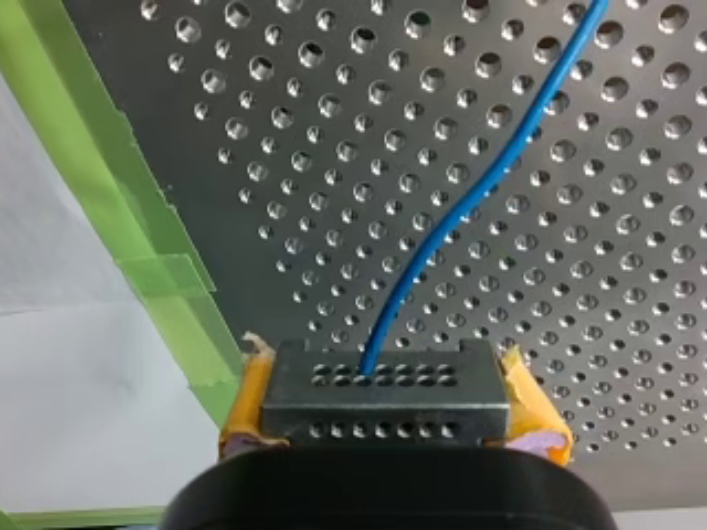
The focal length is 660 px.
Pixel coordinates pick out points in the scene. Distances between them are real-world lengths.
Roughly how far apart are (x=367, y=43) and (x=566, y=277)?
135mm

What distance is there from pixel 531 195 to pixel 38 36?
198mm

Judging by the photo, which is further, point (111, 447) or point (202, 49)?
point (111, 447)

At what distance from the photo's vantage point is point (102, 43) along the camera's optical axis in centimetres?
25.4

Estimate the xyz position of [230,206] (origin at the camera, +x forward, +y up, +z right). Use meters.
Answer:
(0.294, 0.026, -0.054)

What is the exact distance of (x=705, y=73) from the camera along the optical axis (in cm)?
22.8

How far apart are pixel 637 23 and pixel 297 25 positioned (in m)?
0.115

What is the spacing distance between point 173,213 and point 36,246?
8.2cm

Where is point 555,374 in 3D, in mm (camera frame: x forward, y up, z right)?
(334, -56, 103)

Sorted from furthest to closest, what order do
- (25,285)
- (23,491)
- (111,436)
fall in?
(23,491)
(111,436)
(25,285)

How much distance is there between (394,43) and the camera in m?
0.237

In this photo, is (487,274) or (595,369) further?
(595,369)

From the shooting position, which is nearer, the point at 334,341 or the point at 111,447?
the point at 334,341

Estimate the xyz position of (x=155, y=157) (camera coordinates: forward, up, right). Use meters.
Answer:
(0.284, 0.045, -0.083)

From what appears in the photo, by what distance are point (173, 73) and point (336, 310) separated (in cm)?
13.1

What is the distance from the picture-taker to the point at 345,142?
26.5 centimetres

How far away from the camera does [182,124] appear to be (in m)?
0.271

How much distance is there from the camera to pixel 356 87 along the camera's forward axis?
0.249 meters

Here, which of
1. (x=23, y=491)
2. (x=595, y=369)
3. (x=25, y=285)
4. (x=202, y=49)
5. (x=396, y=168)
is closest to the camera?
(x=202, y=49)

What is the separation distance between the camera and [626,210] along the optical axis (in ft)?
0.876

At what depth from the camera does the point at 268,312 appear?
33.5 cm

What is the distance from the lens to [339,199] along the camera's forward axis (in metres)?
0.283

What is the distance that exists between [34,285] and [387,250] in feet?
0.625
